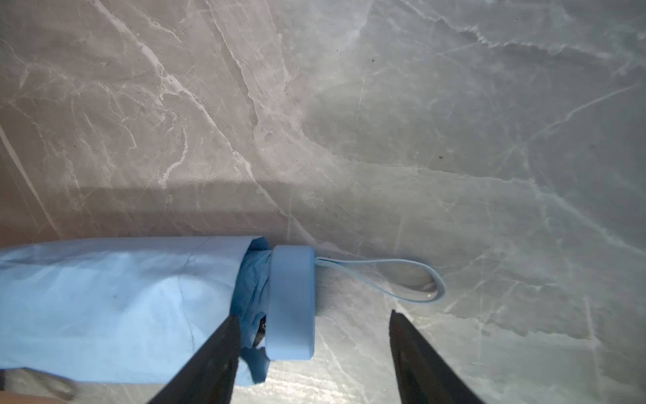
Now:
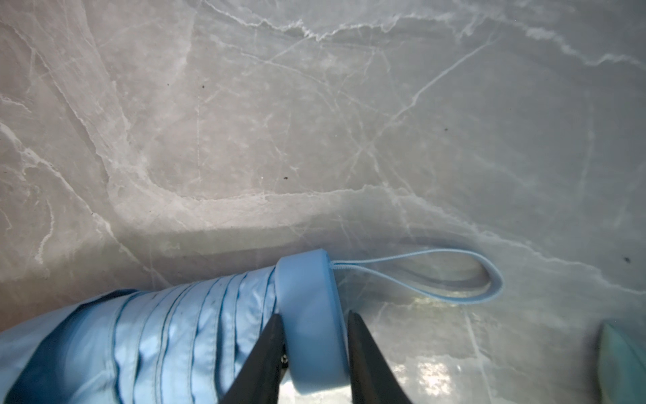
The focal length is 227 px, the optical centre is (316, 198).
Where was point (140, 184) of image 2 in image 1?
[291, 134]
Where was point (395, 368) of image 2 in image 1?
[515, 339]
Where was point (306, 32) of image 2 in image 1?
[480, 38]
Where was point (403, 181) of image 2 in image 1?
[548, 181]
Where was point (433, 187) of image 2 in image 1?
[574, 191]
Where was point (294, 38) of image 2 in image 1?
[468, 40]
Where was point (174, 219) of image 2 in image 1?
[321, 173]
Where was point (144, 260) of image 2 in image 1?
[282, 204]
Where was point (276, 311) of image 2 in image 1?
moved
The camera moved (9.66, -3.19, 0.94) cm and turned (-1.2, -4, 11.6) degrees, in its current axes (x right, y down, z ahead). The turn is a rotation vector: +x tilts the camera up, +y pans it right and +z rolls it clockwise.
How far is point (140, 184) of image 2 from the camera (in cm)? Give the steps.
Match in image 1: (291, 134)
Lens distortion: small
Corrected for the turn = (291, 134) rotated by (1.2, 4, -11.6) degrees = (294, 134)
Shift in x = 294 − 140 = 154 px
Pixels from centre = 294 − 316 = -22 px
Depth = (focal length × move right − pixels from centre × move ahead) / shift = (227 × 9.66 − (-22) × 0.94) / 154 = (2192.82 − (-20.68)) / 154 = 2213.5 / 154 = 14.4 cm
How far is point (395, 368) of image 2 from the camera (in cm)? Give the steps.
Match in image 1: (515, 339)
Lens distortion: small, but non-square pixels can throw off triangulation
Depth by eye ≈ 11.3 cm
